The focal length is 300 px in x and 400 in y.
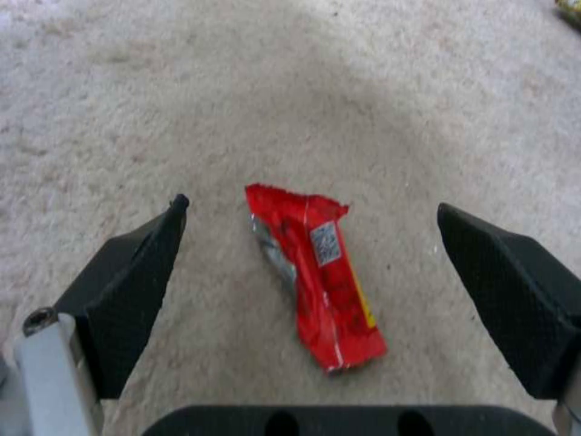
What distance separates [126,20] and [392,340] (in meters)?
0.26

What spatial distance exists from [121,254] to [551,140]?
1.051 feet

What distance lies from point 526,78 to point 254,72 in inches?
11.18

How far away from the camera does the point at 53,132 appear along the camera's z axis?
0.544ft

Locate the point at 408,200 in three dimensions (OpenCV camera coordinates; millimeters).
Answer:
(74, -8, 183)

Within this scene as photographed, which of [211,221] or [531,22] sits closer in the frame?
[211,221]

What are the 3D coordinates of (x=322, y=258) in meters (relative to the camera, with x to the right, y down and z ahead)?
(0.014, 0.013, 0.127)

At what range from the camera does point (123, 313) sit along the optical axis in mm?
78

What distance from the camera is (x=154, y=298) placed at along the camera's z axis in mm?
95

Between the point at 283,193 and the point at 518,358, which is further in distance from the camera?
the point at 283,193

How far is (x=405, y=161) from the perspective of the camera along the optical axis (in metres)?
0.20

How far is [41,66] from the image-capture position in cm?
19.3

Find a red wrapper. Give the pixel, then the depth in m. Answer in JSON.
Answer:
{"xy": [318, 275], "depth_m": 0.126}

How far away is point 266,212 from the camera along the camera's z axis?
14.1 cm

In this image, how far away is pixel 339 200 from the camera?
0.17m

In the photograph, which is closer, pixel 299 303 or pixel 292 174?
pixel 299 303

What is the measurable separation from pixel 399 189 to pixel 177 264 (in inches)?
5.32

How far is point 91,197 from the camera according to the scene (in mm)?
149
